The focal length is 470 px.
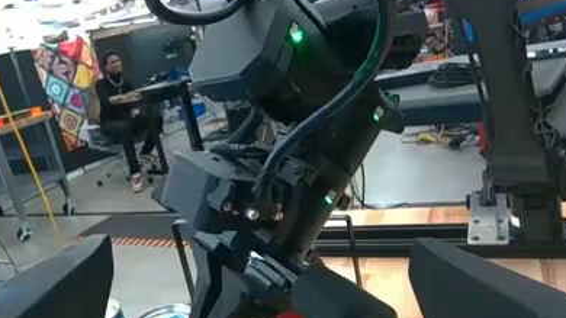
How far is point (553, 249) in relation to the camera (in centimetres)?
63.8

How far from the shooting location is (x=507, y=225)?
0.69 m

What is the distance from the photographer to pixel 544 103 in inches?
38.96

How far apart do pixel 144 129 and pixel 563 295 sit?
15.417 feet

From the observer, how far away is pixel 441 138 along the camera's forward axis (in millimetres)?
3952

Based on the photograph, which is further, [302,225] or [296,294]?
[302,225]

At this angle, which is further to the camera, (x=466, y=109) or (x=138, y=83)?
(x=138, y=83)

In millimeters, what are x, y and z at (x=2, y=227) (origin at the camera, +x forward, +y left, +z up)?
(4012, 2588, -628)

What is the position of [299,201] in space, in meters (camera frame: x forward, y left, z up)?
(0.277, -0.009, -0.025)

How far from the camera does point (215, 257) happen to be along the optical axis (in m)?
0.29

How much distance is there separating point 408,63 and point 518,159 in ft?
1.15

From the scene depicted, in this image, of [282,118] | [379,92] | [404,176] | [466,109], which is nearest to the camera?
[282,118]

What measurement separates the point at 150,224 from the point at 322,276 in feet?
11.23

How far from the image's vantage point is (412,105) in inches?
41.84

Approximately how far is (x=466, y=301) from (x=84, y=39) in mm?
5774

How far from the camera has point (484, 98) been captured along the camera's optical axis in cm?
59.0

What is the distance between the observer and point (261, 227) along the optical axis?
270 mm

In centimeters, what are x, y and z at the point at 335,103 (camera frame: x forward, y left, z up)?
(24.2, -2.6, 2.7)

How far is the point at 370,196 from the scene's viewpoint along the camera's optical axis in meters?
3.12

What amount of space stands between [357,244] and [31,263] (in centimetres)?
308.7

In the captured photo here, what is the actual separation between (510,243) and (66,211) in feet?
13.76

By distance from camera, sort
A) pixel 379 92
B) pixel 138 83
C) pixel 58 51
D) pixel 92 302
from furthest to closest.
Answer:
pixel 58 51 → pixel 138 83 → pixel 379 92 → pixel 92 302
